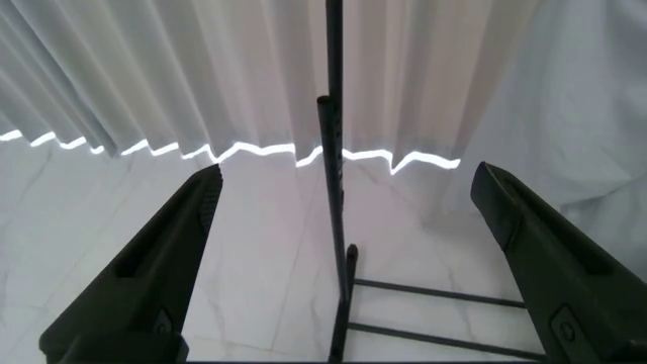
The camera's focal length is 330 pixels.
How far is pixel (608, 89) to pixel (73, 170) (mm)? Approximately 1868 millimeters.
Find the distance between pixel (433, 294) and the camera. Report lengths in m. Approximately 1.003 meters.
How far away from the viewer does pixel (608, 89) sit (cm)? Approximately 44.7 centimeters.
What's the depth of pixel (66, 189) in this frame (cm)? Approximately 141.4 centimeters.
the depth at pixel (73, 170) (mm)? Approximately 1492 millimeters.
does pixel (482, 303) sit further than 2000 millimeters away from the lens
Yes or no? No.
